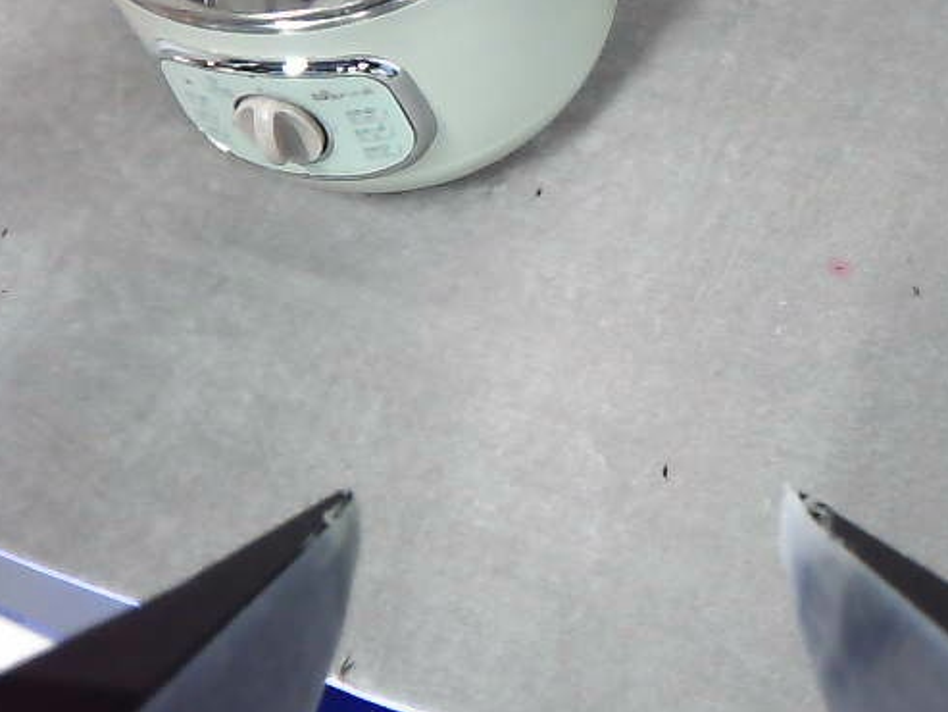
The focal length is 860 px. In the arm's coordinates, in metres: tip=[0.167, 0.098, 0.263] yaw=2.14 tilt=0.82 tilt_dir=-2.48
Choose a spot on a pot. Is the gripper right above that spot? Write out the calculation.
Pot: at (337, 70)
Where the gripper would land: (638, 671)
Error right in the image ≈ -0.116 m
Error up in the image ≈ 0.220 m
Image right, in the arm's axes = (cos(yaw), sin(yaw)) = (cos(2.14), sin(2.14)) = (-0.539, 0.842)
Image up, in the arm's axes = (-sin(yaw), cos(yaw)) = (-0.842, -0.539)
Move = error right × image right + error up × image up = -0.116 × (-0.539, 0.842) + 0.220 × (-0.842, -0.539) = (-0.123, -0.216) m
Goal = tip + move = (0.167, 0.098) + (-0.123, -0.216) = (0.044, -0.118) m
Distance to move = √((-0.123)² + (-0.216)²) = 0.249 m
Lined up (within 0.02 m)? 0.249 ≥ 0.02, so no
